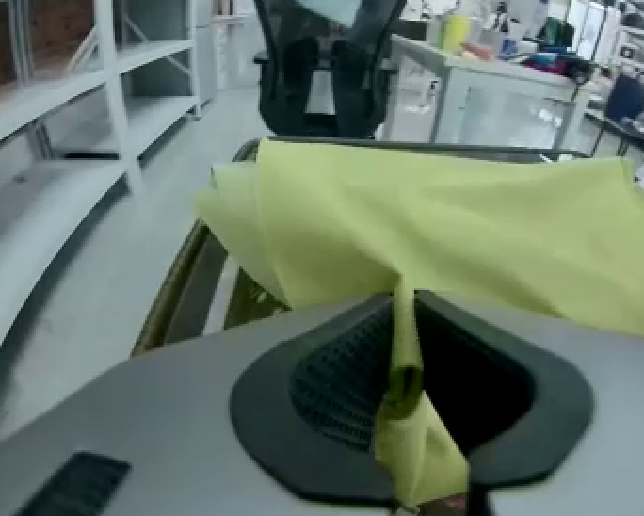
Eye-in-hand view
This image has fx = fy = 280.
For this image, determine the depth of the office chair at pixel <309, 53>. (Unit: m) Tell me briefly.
The office chair at pixel <309, 53> has a depth from the camera of 0.80 m.

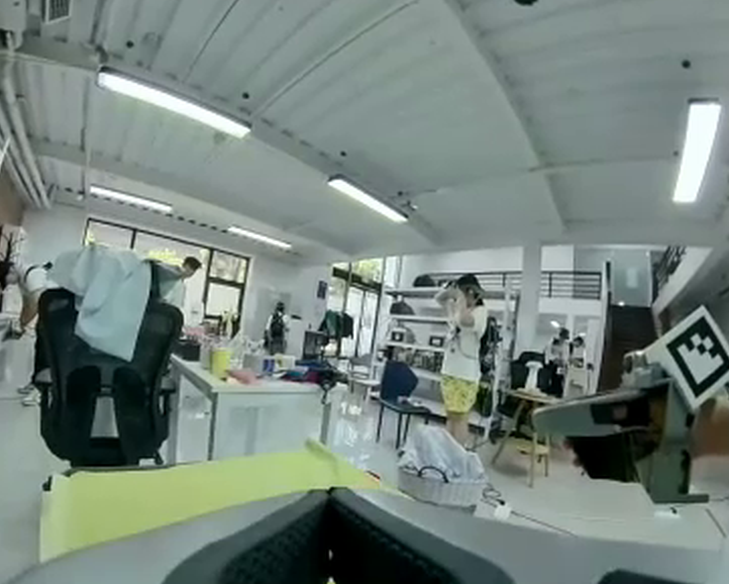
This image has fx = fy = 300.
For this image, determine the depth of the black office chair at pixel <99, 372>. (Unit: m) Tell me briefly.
The black office chair at pixel <99, 372> has a depth from the camera of 0.84 m.

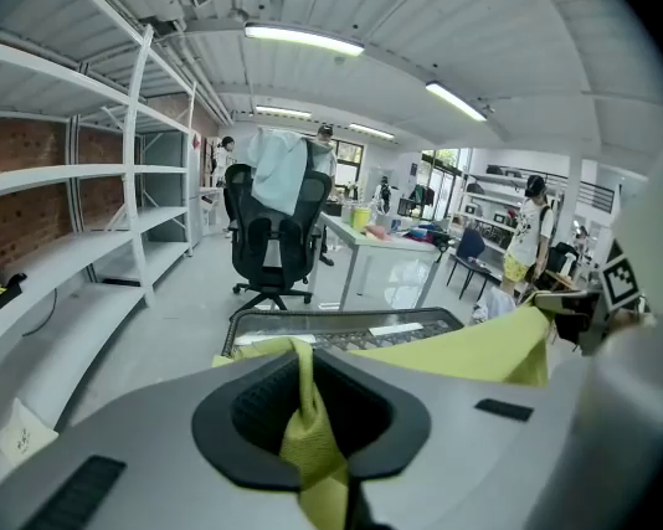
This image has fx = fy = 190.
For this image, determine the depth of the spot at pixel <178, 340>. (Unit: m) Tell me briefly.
The spot at pixel <178, 340> has a depth from the camera of 0.88 m.

